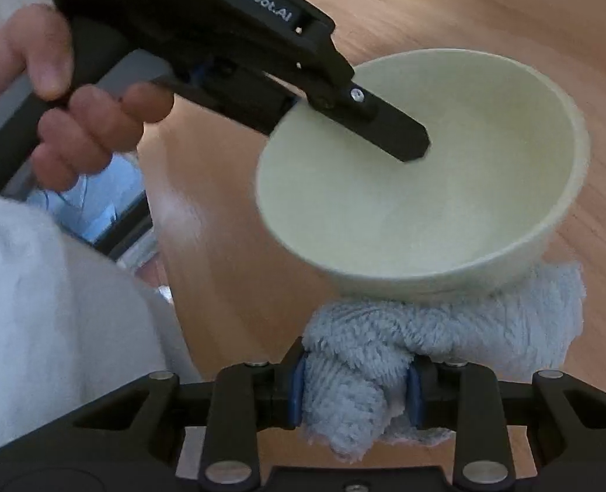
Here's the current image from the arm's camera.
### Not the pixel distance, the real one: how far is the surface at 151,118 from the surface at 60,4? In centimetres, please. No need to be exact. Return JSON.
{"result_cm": 7}

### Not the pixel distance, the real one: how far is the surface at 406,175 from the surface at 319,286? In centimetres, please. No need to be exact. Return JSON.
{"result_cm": 13}

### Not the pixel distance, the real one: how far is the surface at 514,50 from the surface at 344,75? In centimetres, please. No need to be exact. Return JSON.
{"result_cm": 24}

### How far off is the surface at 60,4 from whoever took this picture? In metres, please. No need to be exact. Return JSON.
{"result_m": 0.15}

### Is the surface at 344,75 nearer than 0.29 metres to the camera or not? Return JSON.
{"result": true}

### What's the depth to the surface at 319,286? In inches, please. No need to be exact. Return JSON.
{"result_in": 11}

